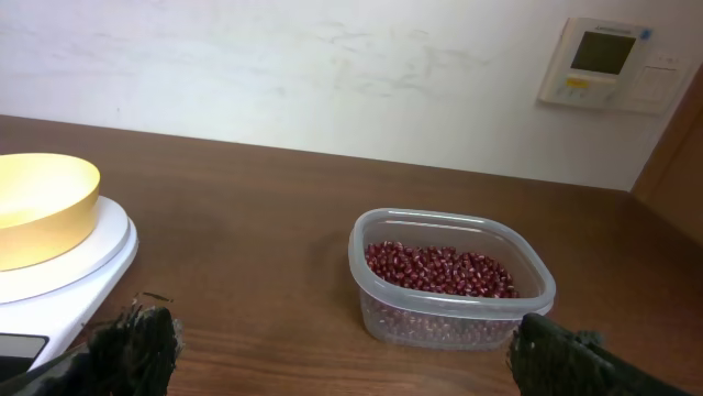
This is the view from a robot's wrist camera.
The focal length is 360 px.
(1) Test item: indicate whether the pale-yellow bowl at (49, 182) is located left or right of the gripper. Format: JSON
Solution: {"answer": "left"}
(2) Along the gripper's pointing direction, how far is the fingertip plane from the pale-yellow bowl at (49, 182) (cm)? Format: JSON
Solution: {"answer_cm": 22.5}
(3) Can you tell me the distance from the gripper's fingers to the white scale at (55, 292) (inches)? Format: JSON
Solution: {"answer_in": 11.1}
